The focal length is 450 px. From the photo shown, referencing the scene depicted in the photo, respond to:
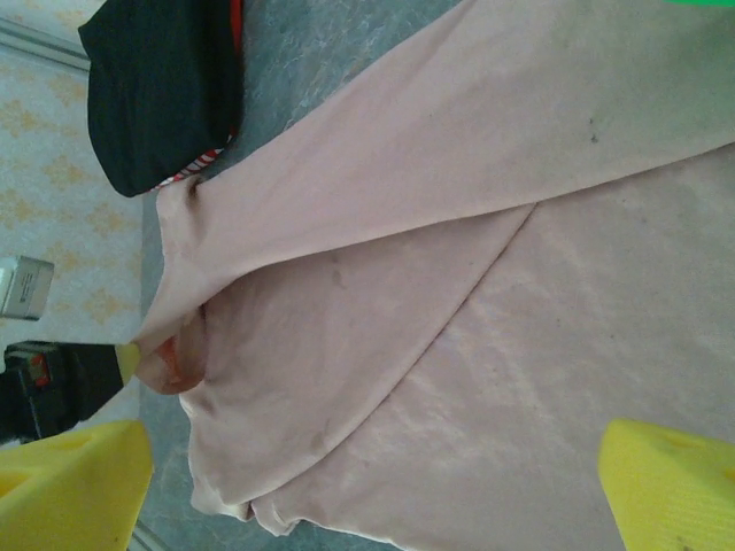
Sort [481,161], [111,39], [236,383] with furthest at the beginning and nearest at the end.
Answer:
1. [111,39]
2. [236,383]
3. [481,161]

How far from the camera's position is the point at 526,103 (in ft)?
0.75

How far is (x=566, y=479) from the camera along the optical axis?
204 millimetres

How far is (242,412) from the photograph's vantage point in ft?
1.34

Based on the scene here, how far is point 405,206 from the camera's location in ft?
0.94

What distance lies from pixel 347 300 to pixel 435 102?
0.475ft

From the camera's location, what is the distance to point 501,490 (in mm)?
228

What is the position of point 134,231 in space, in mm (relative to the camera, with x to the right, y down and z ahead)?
(-408, -70, 768)

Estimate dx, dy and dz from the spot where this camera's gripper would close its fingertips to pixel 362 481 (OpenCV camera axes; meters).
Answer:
(-0.007, 0.107, 0.209)

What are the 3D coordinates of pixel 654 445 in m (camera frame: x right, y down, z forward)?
(0.049, 0.030, 0.077)

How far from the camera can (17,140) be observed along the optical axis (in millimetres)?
671

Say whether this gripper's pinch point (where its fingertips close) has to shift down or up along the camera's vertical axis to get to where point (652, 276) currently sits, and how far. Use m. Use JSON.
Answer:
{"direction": "up", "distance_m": 0.033}

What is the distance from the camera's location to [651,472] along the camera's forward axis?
0.08m

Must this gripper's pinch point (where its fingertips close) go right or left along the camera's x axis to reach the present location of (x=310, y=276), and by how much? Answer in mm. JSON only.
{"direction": "left", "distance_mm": 49}

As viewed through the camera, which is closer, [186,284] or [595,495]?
[595,495]

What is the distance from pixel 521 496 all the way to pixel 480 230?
0.14 metres

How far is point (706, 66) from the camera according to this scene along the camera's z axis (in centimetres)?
17.4

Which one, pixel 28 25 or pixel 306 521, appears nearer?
pixel 306 521

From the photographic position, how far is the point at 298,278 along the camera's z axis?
0.37 metres

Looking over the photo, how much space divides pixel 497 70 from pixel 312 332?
0.730ft

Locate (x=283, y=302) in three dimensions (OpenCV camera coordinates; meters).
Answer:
(-0.076, 0.026, 0.385)

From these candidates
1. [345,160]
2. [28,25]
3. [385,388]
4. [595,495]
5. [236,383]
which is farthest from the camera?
[28,25]

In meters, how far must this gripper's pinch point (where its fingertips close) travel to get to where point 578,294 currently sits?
0.15

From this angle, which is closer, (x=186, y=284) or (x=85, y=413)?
(x=85, y=413)

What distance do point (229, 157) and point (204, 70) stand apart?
88mm

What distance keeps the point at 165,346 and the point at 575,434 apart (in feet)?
1.17

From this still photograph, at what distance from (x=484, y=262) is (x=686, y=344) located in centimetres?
9.9
